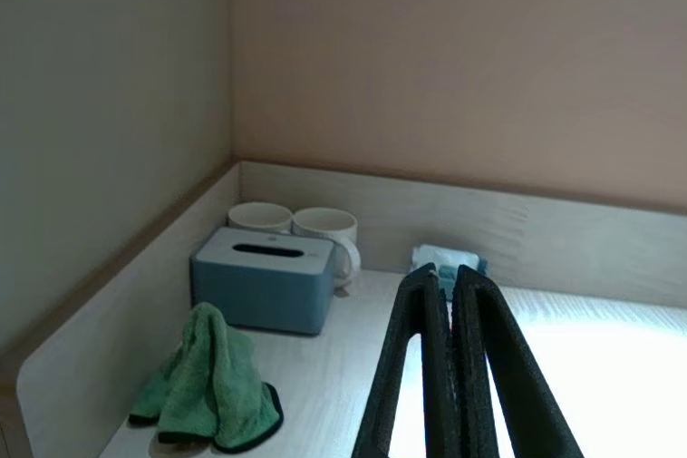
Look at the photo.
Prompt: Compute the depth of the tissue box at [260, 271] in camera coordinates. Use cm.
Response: The tissue box at [260, 271] sits about 69.7 cm away.

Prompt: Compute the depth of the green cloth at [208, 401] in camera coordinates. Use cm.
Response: The green cloth at [208, 401] sits about 56.5 cm away.

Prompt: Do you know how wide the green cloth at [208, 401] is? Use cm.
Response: Something like 13.6 cm.

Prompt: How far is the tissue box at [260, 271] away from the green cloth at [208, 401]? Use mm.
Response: 188 mm or so.

